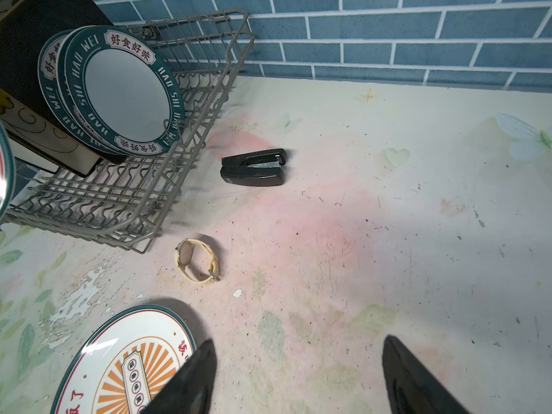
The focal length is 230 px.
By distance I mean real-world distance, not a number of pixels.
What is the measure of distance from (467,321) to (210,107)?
1.745 feet

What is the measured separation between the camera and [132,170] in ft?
1.550

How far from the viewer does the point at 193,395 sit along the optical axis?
7.5 cm

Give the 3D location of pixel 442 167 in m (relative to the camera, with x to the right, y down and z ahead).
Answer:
(0.235, -0.052, 0.313)

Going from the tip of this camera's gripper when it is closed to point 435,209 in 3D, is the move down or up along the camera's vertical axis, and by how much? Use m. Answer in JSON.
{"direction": "up", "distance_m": 0.050}

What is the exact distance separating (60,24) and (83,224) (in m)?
0.289

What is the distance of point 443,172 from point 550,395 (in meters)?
0.238

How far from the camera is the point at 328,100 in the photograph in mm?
433

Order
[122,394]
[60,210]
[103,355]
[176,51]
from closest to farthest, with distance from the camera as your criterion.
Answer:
[122,394] < [103,355] < [60,210] < [176,51]

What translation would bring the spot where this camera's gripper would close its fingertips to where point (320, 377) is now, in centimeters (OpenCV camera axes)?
(3.9, 11.4, 14.4)

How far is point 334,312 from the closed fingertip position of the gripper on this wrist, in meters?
0.191

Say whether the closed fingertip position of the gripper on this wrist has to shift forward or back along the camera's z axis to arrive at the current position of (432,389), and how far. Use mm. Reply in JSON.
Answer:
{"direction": "back", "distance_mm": 32}

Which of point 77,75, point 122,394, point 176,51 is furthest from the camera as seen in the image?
point 176,51

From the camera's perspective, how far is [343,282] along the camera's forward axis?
0.904 ft

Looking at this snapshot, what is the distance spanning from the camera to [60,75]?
35.4 cm

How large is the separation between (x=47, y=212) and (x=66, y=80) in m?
0.257

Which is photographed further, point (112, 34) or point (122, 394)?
point (112, 34)

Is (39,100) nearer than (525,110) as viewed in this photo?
No

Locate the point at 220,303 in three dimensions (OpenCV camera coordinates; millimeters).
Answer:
(-71, 117, 306)

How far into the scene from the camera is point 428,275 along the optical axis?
0.834 ft

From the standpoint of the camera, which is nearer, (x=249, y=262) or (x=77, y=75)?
(x=249, y=262)

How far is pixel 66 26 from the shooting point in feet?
1.286

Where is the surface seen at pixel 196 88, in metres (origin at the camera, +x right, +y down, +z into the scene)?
(-0.178, -0.250, 0.551)

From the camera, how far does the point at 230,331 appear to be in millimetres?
285

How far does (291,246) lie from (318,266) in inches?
1.76

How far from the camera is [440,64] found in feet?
1.270

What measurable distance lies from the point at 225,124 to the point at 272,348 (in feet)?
1.245
